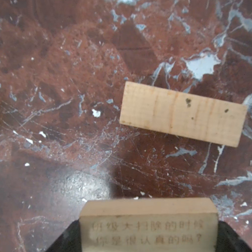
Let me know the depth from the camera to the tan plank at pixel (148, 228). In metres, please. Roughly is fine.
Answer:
0.09 metres
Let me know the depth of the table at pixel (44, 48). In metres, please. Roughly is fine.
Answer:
0.12 metres
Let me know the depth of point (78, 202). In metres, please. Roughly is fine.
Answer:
0.13 metres
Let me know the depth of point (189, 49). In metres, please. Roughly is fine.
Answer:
0.11 metres
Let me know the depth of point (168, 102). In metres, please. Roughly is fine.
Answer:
0.10 metres
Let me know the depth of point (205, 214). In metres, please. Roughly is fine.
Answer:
0.08 metres
